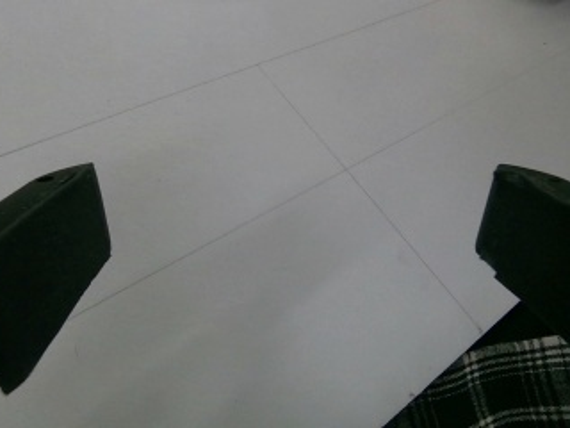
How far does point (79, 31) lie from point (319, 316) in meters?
0.222

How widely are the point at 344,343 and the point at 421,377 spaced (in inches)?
1.46

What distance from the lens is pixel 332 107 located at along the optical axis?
0.243 meters

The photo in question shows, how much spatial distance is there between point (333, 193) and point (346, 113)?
0.061 m

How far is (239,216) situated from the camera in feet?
0.639

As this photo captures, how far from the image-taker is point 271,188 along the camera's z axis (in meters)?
0.207

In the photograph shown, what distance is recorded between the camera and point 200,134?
0.214 meters

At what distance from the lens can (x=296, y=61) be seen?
0.843ft

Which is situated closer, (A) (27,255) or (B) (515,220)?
(A) (27,255)

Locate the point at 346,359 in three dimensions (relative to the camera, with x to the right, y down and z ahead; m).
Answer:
(0.027, 0.064, 0.172)

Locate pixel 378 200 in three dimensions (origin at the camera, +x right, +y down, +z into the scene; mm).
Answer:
(51, -7, 217)

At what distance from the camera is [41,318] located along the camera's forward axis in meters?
0.067

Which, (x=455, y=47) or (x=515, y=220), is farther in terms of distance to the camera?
(x=455, y=47)

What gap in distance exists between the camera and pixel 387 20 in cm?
29.7

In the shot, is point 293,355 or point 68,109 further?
point 68,109

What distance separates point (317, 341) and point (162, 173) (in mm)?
112

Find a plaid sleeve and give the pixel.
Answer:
(529,393)

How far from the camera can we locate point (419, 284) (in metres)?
0.197
